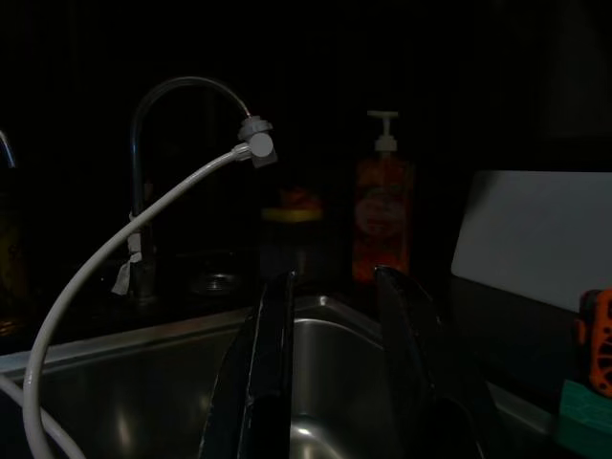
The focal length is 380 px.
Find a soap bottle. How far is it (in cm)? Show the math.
Location: (385, 176)
Edges: (356, 196), (410, 198)
Apparent size = √((410 - 356)² + (198 - 196)²) = 54 px
True size ≈ 8.4 cm
Distance from the camera = focal length · true size / apparent size = 380 · 8.4 / 54 = 59.1 cm
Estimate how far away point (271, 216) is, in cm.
63.4
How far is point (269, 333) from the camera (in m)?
0.077
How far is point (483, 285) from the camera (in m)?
0.648
